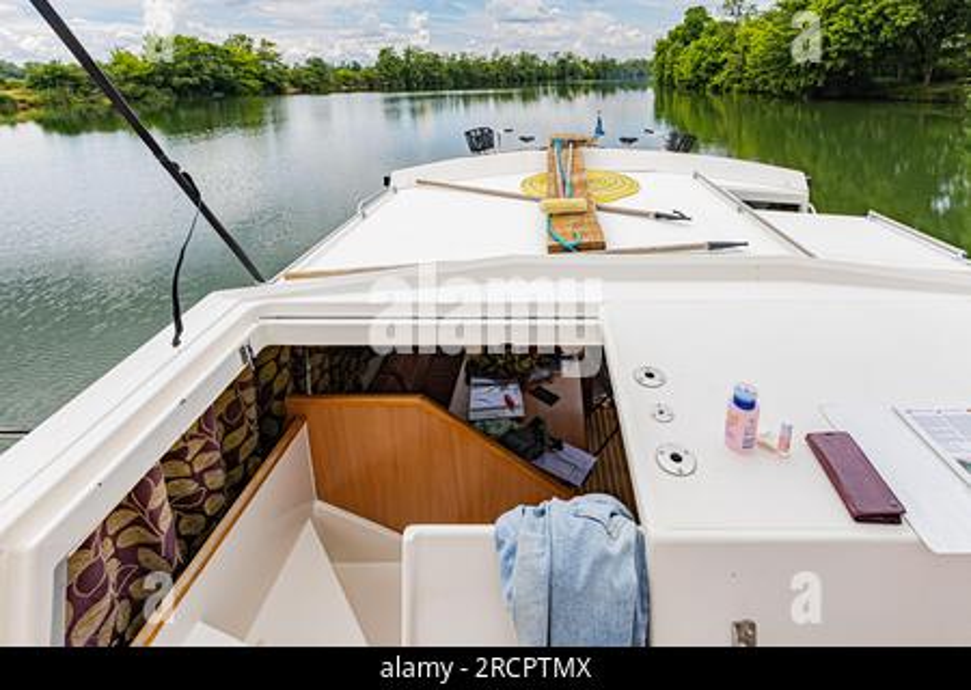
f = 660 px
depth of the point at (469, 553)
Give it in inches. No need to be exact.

38 in

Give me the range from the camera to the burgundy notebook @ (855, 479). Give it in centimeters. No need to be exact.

91 cm

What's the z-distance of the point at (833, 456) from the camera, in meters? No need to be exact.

0.95 m

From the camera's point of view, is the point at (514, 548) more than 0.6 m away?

yes

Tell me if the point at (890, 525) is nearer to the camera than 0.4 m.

no

